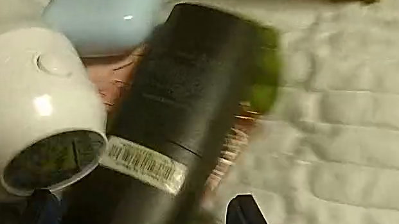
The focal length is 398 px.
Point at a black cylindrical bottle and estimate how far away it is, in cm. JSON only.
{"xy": [145, 181], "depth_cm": 11.4}
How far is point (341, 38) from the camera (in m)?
0.150
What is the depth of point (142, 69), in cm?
13.6
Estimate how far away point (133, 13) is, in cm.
14.9
